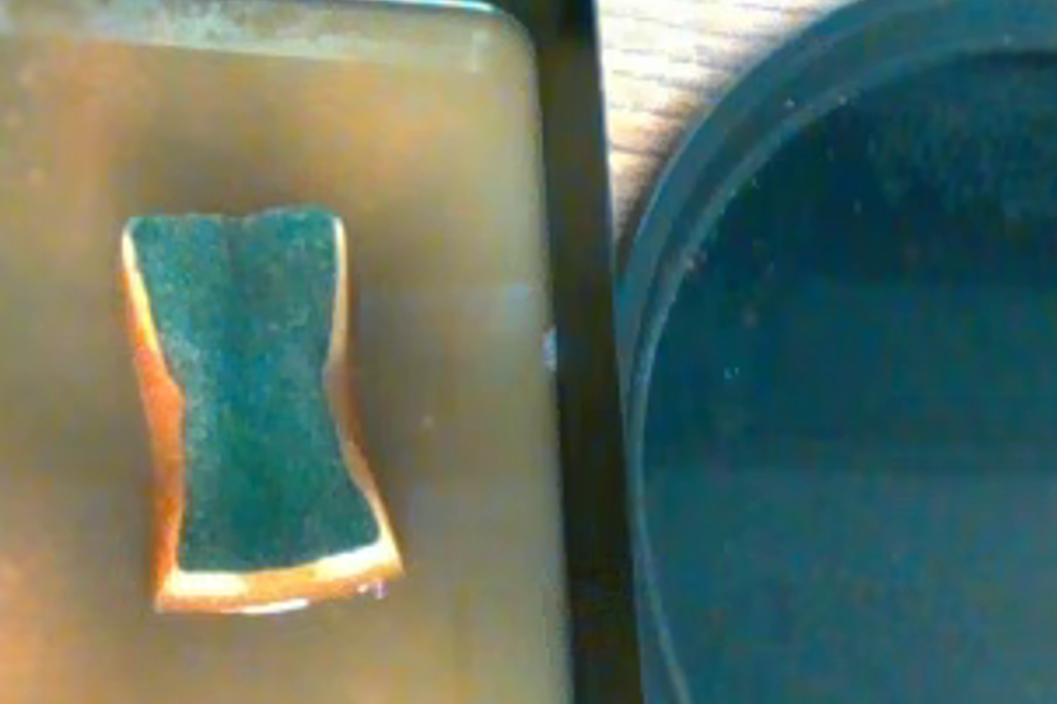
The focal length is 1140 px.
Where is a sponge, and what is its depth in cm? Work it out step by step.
Position in the image: (278, 541)
Endpoints: (244, 219), (279, 606)
Apparent span = sqrt((279 - 244)^2 + (606 - 219)^2) = 389 px
Actual span: about 9.2 cm
Distance = focal length * actual span / apparent span = 1140 * 9.2 / 389 = 27.0 cm
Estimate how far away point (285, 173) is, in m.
0.306
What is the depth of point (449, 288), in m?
0.304
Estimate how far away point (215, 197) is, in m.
0.300
